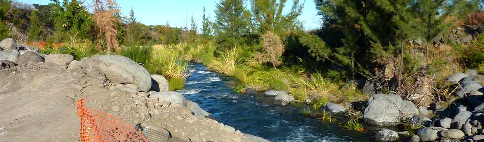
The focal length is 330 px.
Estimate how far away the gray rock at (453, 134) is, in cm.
541.8
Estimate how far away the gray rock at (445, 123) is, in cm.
597.7
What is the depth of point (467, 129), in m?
5.484
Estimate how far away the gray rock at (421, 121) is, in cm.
644.5
